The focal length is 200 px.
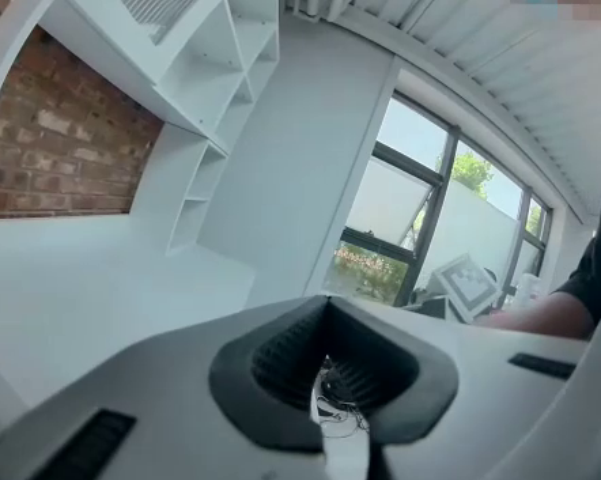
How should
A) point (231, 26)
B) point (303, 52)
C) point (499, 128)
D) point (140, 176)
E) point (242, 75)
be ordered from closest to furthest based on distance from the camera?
point (231, 26) → point (242, 75) → point (140, 176) → point (303, 52) → point (499, 128)

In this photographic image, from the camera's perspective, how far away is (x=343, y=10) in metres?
0.91

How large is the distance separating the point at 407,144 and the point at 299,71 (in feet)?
3.91

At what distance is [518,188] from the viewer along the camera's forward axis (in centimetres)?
181.4

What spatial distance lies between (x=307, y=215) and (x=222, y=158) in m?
0.67

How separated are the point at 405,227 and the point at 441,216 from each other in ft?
1.33

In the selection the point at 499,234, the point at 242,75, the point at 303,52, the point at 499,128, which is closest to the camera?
the point at 242,75

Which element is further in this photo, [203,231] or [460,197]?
[460,197]

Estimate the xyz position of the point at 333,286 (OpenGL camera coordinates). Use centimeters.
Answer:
(29.7, -42.7, -187.0)

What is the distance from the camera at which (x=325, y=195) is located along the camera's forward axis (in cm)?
137.6

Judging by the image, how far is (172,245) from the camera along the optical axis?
0.89 m

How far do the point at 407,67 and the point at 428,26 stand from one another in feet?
1.35

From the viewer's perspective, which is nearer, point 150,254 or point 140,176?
point 150,254

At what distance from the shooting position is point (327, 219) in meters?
1.41

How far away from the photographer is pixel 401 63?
1.20m

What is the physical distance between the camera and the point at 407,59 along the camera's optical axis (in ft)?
3.83

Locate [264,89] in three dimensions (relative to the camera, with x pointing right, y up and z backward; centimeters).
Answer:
(-28.7, 105.3, -121.2)

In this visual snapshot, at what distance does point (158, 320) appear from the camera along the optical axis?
0.46m

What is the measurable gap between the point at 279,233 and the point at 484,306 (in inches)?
50.18

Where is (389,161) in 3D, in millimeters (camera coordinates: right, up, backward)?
(806, 703, -1650)

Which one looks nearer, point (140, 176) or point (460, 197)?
point (140, 176)

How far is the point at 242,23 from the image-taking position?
1.982ft

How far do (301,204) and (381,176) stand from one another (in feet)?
2.93
